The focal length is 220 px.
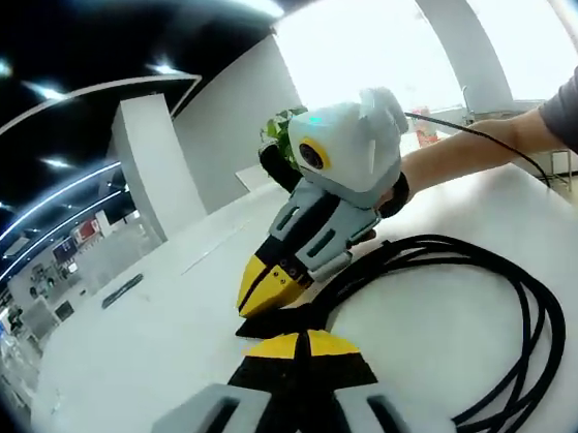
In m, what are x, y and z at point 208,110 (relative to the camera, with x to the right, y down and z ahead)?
(-1.319, -1.718, 3.061)

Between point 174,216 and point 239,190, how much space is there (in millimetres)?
1172

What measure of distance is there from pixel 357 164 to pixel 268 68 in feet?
9.560

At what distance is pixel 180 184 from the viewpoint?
259.8 centimetres

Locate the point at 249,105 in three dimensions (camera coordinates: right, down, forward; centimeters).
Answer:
(-55.5, -151.0, 268.8)

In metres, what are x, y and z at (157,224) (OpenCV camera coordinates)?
(-1.638, 0.083, 2.368)

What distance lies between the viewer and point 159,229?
2.385 metres

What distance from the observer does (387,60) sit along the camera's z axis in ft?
5.575

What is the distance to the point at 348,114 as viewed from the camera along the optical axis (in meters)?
0.118

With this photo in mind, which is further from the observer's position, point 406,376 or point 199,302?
point 199,302

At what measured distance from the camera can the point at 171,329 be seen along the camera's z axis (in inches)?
7.88

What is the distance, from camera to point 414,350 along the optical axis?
8.7 cm

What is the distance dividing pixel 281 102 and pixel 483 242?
275.1 centimetres

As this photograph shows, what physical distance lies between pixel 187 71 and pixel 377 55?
2.575 m

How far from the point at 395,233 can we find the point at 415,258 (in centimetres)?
6.2

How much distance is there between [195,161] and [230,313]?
12.993 ft

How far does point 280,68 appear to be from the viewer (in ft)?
7.449

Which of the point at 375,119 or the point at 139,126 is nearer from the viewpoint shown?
the point at 375,119

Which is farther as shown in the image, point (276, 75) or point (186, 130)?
point (186, 130)

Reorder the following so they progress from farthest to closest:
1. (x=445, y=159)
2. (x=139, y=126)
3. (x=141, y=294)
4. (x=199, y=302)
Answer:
(x=139, y=126)
(x=141, y=294)
(x=199, y=302)
(x=445, y=159)

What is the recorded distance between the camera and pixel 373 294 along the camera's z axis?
0.482 feet

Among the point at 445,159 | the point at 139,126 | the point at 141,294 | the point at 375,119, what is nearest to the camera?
the point at 375,119

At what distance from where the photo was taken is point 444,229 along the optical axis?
178mm
